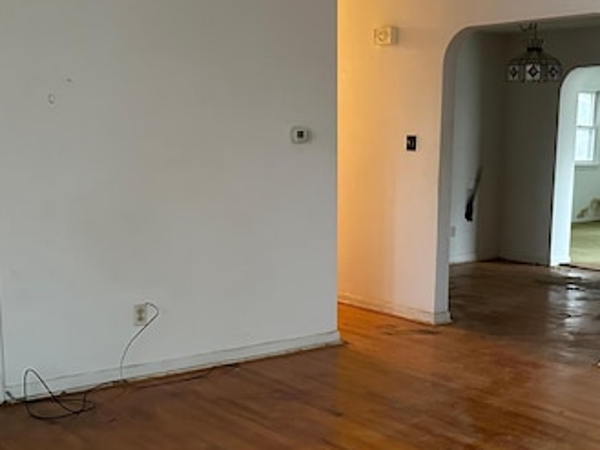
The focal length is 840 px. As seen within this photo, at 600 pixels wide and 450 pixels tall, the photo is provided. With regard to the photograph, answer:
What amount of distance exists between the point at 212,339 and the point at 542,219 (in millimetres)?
4923

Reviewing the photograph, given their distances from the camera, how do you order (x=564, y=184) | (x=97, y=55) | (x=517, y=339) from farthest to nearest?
(x=564, y=184) > (x=517, y=339) > (x=97, y=55)

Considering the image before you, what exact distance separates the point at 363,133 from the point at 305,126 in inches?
53.8

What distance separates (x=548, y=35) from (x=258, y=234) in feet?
16.2

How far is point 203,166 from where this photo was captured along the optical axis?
4.89 metres

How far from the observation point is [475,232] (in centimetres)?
902

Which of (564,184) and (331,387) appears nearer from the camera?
(331,387)

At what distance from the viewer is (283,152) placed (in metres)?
5.21

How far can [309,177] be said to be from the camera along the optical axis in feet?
17.5

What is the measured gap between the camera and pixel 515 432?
3745 millimetres

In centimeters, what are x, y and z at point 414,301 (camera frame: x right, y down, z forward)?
(86, 57, 620)

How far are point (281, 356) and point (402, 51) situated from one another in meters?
2.47

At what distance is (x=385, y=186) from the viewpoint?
640cm

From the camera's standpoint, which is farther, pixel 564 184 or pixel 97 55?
pixel 564 184

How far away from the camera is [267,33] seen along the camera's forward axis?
5.09 m

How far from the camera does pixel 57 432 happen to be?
3.91 m

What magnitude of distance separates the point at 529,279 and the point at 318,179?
336cm

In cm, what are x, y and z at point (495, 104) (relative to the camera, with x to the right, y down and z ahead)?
(213, -132, 907)

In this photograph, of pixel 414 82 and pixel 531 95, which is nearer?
pixel 414 82

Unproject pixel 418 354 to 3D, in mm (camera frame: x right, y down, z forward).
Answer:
(749, 819, 5203)

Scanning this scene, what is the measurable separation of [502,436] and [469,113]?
5.71m

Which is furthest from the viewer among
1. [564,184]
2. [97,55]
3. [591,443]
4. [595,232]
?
[595,232]

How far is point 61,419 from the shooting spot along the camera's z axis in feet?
13.4
